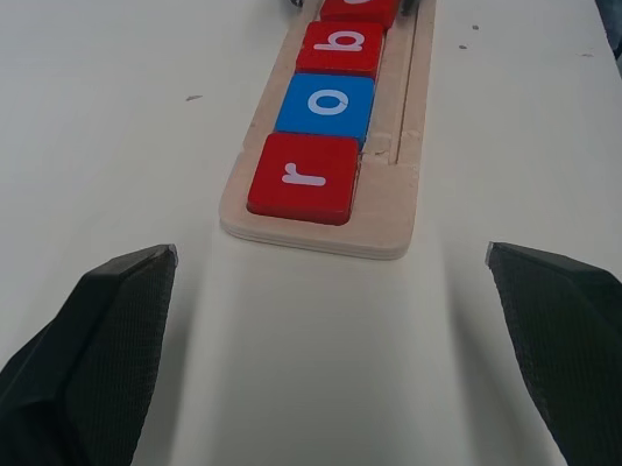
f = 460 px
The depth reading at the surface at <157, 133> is 17.1 centimeters.
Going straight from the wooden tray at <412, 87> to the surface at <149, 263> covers 11.9 centimeters.
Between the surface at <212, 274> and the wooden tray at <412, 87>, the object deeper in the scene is the wooden tray at <412, 87>.
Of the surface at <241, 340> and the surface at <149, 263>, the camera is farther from the surface at <241, 340>.
